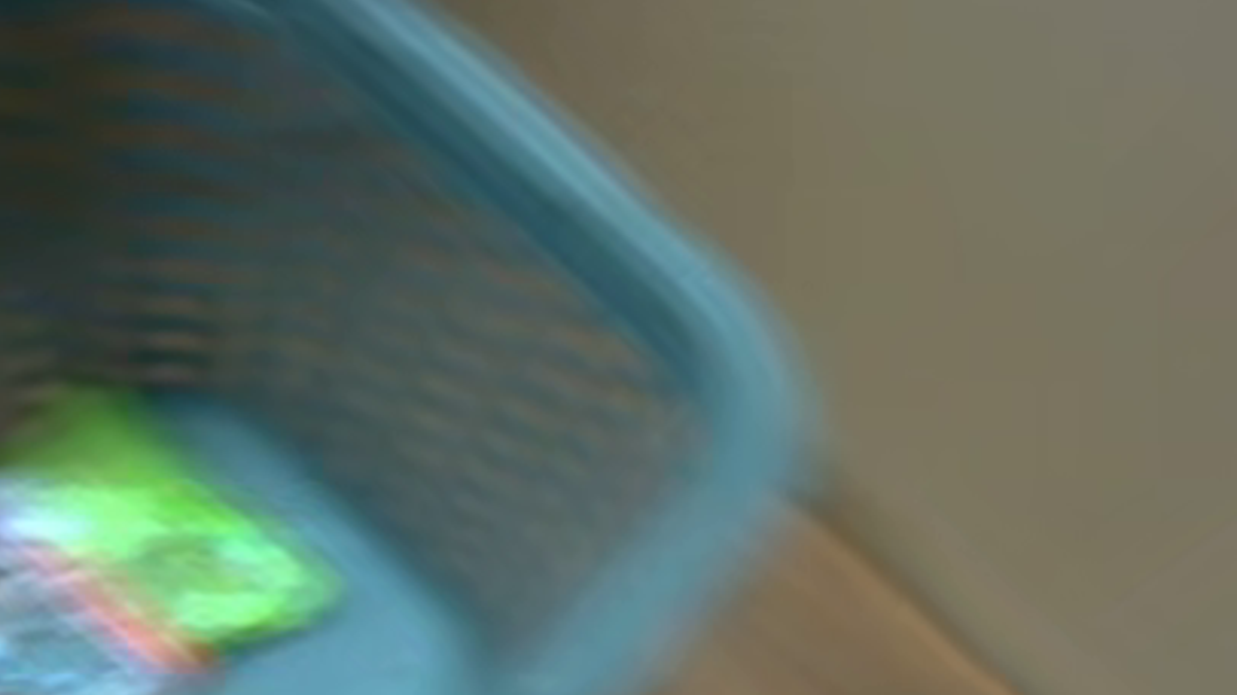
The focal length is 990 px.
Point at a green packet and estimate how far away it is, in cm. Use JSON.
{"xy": [86, 489], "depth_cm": 42.6}
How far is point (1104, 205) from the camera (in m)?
0.47
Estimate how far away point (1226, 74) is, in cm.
41.4
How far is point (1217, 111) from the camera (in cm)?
42.3
